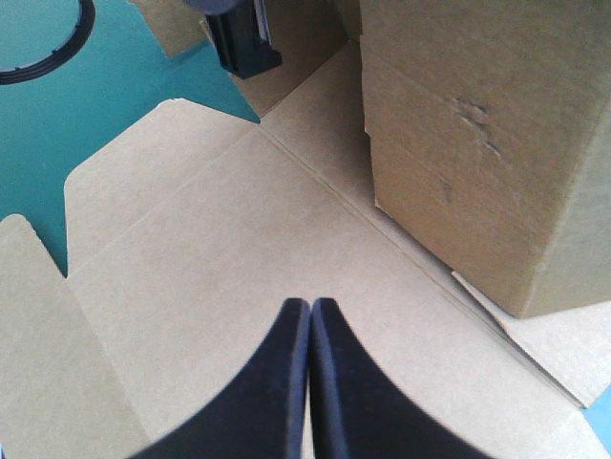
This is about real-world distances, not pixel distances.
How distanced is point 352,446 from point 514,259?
0.541 feet

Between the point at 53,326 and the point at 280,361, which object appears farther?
the point at 53,326

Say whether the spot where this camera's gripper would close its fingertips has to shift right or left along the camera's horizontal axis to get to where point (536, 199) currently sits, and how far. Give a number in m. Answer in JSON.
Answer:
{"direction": "right", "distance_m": 0.079}

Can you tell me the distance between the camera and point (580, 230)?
0.560 ft

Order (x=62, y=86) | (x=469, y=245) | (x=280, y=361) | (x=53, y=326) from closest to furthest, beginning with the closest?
(x=280, y=361) < (x=469, y=245) < (x=53, y=326) < (x=62, y=86)

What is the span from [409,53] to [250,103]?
19.4cm

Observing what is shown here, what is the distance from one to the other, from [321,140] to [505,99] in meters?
0.196

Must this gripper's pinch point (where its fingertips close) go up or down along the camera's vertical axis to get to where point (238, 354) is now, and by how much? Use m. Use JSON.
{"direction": "down", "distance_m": 0.056}

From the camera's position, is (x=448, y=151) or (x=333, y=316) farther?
(x=448, y=151)

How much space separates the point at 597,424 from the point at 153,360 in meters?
0.243

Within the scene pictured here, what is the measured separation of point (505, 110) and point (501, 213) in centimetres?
5.2

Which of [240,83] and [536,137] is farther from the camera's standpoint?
[240,83]

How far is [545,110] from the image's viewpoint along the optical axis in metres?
0.137

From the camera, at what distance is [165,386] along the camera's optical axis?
28.7cm

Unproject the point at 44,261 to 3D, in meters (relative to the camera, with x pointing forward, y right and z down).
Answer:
(0.352, -0.193, 0.040)

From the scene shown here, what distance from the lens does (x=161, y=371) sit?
0.293 m

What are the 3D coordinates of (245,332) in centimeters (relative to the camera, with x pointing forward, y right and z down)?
(28.9, -3.6, 7.6)

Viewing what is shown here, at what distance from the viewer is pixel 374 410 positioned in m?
0.072

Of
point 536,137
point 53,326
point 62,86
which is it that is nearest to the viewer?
point 536,137

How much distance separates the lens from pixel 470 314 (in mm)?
255

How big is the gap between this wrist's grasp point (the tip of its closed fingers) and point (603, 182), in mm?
102

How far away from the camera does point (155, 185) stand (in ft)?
1.193

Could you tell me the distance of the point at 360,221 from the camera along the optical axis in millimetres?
299

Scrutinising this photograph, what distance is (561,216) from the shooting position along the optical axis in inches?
6.36

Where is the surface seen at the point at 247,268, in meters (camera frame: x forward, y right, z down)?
(0.309, -0.037, 0.040)

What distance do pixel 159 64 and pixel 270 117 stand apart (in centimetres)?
13.6

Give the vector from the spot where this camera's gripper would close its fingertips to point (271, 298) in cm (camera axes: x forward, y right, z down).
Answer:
(17.2, -2.2, 2.5)
